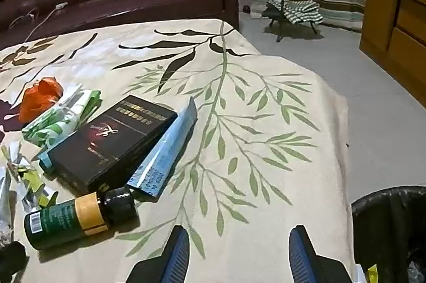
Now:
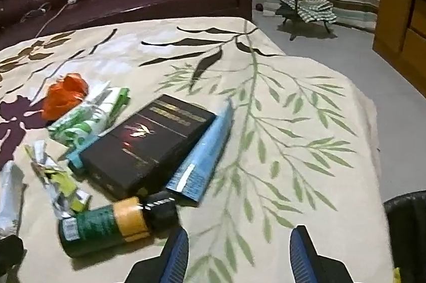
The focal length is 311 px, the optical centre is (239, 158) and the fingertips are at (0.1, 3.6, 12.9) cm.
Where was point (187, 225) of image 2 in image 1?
[144, 219]
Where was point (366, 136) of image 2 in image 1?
[332, 131]
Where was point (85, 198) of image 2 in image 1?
[51, 194]
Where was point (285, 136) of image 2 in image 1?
[246, 133]
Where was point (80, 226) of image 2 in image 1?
[44, 219]
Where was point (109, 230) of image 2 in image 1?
[70, 223]
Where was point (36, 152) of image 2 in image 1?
[11, 152]
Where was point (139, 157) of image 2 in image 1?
[101, 155]
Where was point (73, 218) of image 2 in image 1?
[38, 212]
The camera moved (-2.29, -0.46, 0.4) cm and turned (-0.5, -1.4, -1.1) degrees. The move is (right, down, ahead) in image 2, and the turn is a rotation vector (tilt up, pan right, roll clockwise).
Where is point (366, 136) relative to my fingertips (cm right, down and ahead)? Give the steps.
Match in image 1: (332, 131)
Lens distortion: too large to triangulate
Depth ≈ 23.9 cm
Right of the camera ≈ 10.4 cm
Down from the camera ≈ -1.8 cm
Offset = (right, down, depth) - fingertips = (10.4, -1.8, 23.9) - (0.1, 3.6, 12.9) = (10.3, -5.4, 11.0) cm
Would the fingertips close on that exact spot? no
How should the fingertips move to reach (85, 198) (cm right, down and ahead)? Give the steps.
Match in image 1: (51, 194)
Lens distortion: too large to triangulate
Depth ≈ 16.5 cm
Right of the camera ≈ -9.0 cm
Down from the camera ≈ 2.3 cm
Offset = (right, down, depth) - fingertips = (-9.0, 2.3, 16.5) - (0.1, 3.6, 12.9) = (-9.1, -1.3, 3.6) cm
Would the fingertips close on that exact spot? no
